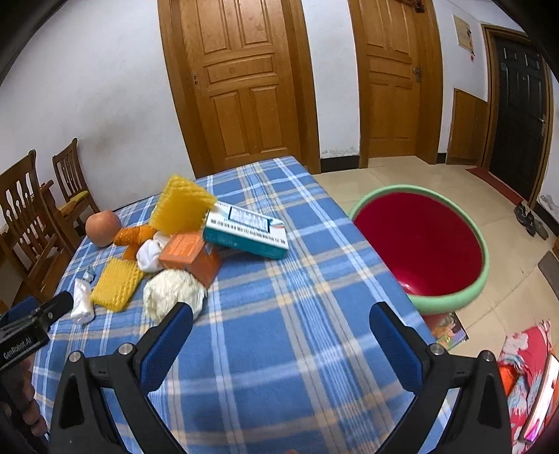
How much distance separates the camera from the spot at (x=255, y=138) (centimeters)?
161.8
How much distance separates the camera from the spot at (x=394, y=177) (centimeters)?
151.8
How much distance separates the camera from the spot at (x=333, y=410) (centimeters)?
11.5
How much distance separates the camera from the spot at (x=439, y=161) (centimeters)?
171.8
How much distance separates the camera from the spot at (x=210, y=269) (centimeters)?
21.8
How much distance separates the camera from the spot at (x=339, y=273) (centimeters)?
20.8
